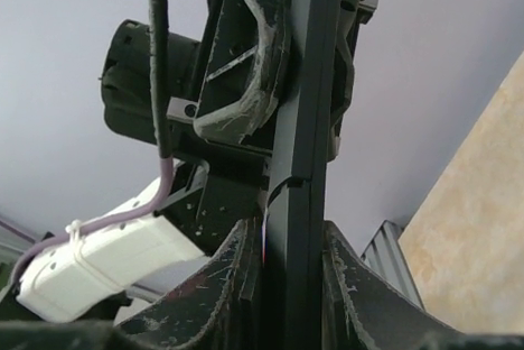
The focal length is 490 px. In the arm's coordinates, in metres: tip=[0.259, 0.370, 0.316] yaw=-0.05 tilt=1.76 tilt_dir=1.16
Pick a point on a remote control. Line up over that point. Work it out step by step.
Remote control: pixel (299, 114)
Where the gripper would land: right of the picture
Error right in the picture ≈ 0.035 m, after correcting for the viewing angle (in raw pixels, the point is left of the landing spot)
Error up in the picture ≈ -0.003 m
Picture right, in the arm's axes = (cos(yaw), sin(yaw)) = (cos(-0.05), sin(-0.05)) = (0.999, -0.050)
Picture up, in the arm's axes = (-sin(yaw), cos(yaw)) = (0.050, 0.999)
Move = error right × picture right + error up × picture up = 0.035 × (0.999, -0.050) + (-0.003) × (0.050, 0.999) = (0.035, -0.005) m
Goal = tip + move = (0.259, 0.370) + (0.035, -0.005) = (0.294, 0.365) m
Length of the move = √(0.035² + (-0.005)²) = 0.035 m
Lined up already (within 0.02 m)? 0.035 ≥ 0.02, so no
